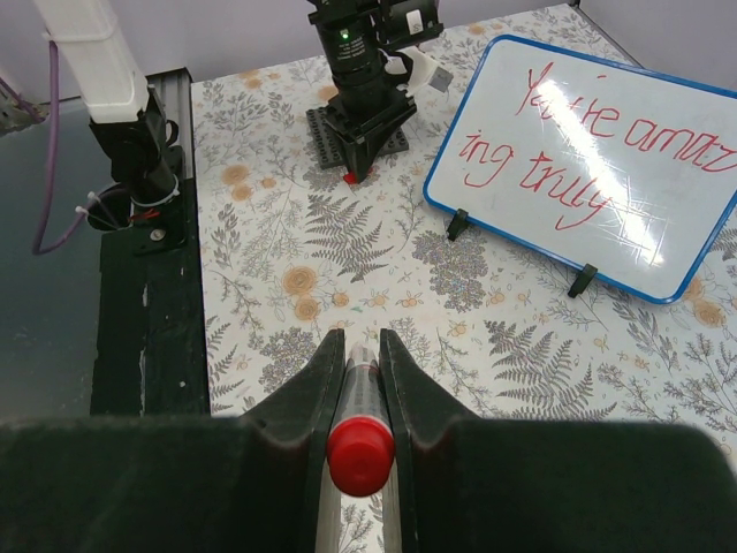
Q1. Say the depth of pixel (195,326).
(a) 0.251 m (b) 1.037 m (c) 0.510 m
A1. c

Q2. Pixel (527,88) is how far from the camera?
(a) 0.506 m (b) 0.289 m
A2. a

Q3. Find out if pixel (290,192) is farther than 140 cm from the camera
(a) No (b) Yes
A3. a

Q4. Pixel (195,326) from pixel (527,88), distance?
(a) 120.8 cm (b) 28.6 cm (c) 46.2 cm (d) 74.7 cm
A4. c

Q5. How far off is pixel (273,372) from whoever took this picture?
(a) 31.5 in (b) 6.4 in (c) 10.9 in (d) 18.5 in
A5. d

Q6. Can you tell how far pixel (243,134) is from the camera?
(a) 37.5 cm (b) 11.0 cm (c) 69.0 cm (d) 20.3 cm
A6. c

